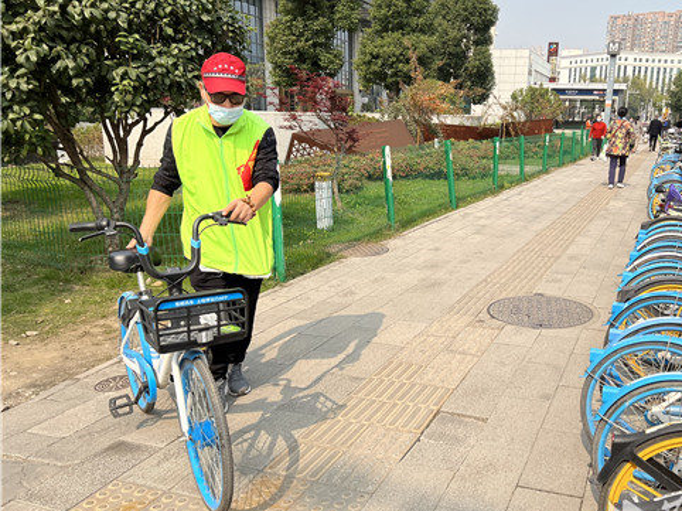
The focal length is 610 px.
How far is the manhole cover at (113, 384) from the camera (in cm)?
427.0
